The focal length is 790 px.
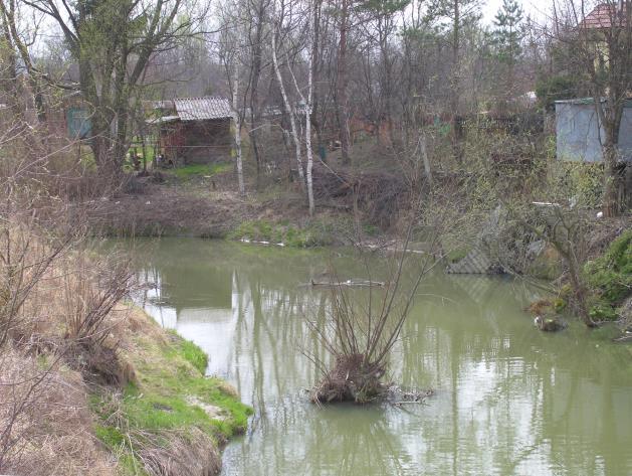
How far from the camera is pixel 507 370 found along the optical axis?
13.8 metres

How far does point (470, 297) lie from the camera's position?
20.1 m

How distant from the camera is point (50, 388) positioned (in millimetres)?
7781

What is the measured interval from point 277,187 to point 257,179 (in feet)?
3.93

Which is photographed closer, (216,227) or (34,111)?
(34,111)

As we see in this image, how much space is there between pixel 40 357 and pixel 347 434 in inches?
166

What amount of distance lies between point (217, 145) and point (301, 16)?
9538mm

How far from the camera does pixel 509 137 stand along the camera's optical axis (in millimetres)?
20969

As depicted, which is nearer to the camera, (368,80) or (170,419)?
(170,419)

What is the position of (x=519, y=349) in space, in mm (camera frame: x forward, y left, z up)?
(15172, -3932, -2150)

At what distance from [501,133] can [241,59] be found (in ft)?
38.7

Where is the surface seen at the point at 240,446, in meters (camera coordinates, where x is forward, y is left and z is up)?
(10.15, 0.97, -2.68)

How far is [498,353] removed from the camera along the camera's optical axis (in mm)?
14984

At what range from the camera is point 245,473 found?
9375 mm

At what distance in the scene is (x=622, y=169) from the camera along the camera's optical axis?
2133cm

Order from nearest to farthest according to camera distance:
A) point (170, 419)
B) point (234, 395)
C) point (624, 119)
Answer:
point (170, 419) < point (234, 395) < point (624, 119)

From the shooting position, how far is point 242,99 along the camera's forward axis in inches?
1399

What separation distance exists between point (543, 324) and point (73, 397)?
1079 cm

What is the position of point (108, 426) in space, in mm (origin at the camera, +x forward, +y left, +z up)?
(8750, 2313, -2089)

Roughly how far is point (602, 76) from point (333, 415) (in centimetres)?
1351

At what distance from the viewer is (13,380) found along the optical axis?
21.5 feet

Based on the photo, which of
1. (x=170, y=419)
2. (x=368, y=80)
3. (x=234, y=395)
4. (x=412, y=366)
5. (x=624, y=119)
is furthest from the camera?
(x=368, y=80)

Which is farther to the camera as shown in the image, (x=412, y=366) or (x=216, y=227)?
(x=216, y=227)
